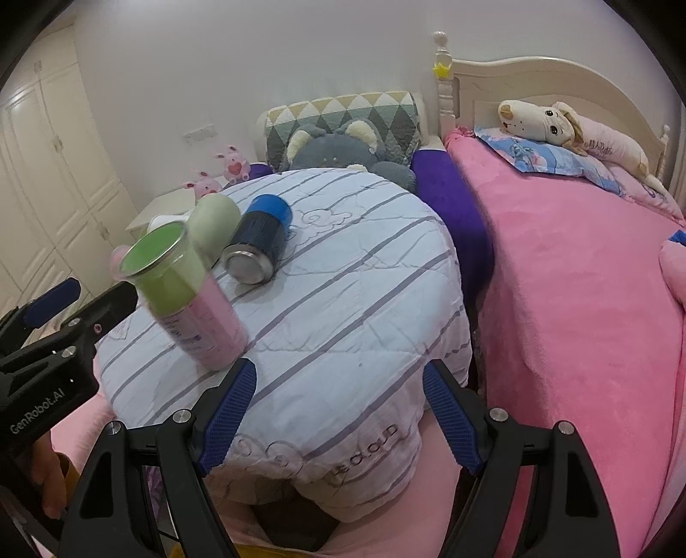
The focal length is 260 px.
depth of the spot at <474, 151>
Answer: It's about 0.808 m away.
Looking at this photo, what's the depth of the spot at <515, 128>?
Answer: Looks like 0.695 m.
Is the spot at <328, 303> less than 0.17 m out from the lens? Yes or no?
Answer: No.
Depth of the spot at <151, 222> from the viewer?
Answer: Around 0.357 m.
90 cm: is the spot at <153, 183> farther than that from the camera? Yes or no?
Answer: Yes.
